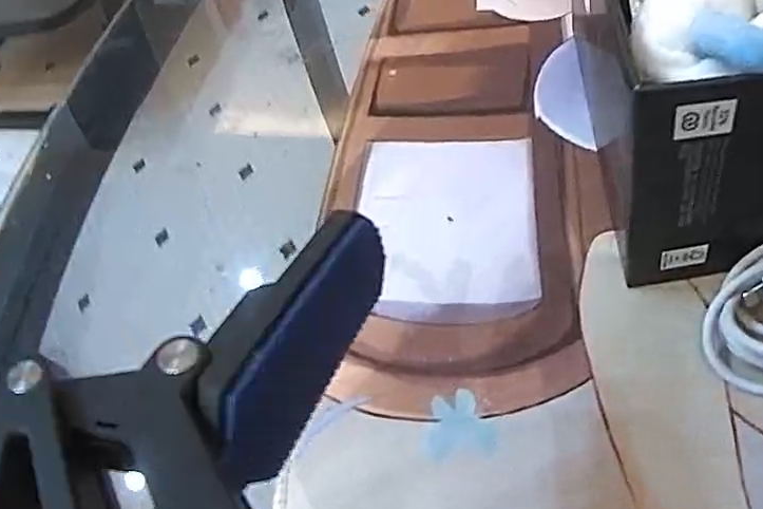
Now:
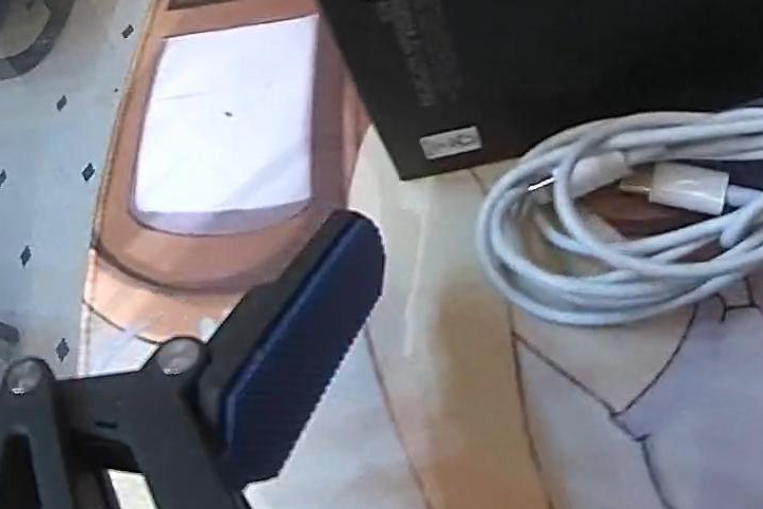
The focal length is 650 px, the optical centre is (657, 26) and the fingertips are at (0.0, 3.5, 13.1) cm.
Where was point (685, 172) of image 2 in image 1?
out of view
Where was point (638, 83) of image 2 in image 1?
out of view
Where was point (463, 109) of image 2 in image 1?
[707, 229]
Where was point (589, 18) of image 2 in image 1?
out of view
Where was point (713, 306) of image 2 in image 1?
out of view
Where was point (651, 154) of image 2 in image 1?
out of view
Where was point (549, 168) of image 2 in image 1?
out of view
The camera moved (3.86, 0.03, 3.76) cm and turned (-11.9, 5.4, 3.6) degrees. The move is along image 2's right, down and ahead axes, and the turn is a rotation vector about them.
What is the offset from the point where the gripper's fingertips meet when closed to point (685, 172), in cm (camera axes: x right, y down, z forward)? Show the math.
In image 1: out of view, so can't triangulate
Depth by eye ≈ 13.7 cm
Right of the camera = (x − centre x) × depth / focal length = (685 − 657) × 13.7 / 650 = 0.6 cm
Down from the camera = (y − centre y) × depth / focal length = (172 − 26) × 13.7 / 650 = 3.1 cm
Offset = (right, down, depth) − fingertips = (0.6, 3.1, 13.7) − (0.0, 3.5, 13.1) = (0.6, -0.4, 0.6) cm
Between the fingers? maybe
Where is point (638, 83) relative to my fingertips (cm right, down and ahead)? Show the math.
In image 1: out of view, so can't triangulate
Depth by eye ≈ 14.0 cm
Right of the camera = (x − centre x) × depth / focal length = (638 − 657) × 14.0 / 650 = -0.4 cm
Down from the camera = (y − centre y) × depth / focal length = (83 − 26) × 14.0 / 650 = 1.2 cm
Offset = (right, down, depth) − fingertips = (-0.4, 1.2, 14.0) − (0.0, 3.5, 13.1) = (-0.4, -2.3, 0.9) cm
Between the fingers? no
